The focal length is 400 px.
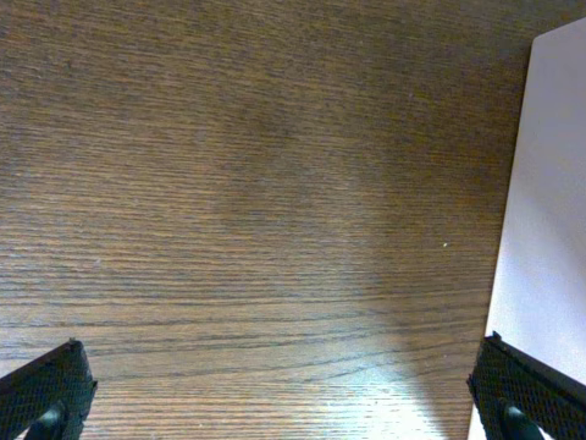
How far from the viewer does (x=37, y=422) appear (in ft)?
0.249

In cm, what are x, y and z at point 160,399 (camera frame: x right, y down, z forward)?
(-5.1, 6.8, 15.0)

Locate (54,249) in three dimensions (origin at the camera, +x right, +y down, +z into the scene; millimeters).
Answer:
(-83, 10, 136)

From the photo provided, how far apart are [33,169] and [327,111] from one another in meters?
0.105

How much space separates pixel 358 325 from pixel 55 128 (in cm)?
13.4

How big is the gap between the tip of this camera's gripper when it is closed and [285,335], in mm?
63

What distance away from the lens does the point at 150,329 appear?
0.146 meters

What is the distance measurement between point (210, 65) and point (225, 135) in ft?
0.081

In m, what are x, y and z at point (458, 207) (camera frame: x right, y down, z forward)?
(0.069, -0.005, 0.165)

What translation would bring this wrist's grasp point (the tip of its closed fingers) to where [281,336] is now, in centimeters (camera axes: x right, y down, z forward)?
(-0.2, 1.2, 6.1)

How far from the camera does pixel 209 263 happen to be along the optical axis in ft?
0.483

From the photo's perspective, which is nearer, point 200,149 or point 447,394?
point 200,149

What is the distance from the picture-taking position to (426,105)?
157 millimetres

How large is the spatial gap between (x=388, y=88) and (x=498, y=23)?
0.055m

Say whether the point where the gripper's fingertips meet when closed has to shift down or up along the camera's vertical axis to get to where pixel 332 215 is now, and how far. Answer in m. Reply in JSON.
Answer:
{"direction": "up", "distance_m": 0.036}

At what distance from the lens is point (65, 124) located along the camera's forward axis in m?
0.132

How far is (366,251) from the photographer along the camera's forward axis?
6.28 inches

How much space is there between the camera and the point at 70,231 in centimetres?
13.6

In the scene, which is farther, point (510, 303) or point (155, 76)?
point (510, 303)

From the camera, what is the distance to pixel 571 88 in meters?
0.141

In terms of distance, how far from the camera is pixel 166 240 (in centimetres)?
14.3

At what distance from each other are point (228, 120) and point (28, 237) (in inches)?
3.17

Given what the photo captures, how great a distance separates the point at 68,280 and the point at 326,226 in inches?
3.77

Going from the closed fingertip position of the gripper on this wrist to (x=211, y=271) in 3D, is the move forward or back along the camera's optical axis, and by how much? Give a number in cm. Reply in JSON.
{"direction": "forward", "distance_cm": 5.3}

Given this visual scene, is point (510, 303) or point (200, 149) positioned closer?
point (200, 149)
